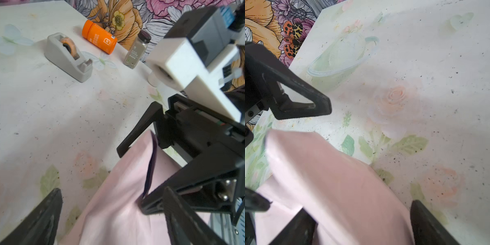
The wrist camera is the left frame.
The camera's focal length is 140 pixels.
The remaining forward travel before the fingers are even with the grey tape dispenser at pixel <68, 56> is 29.3 centimeters.
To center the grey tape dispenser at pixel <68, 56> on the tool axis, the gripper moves 10.1 centimeters left and 6.3 centimeters up.
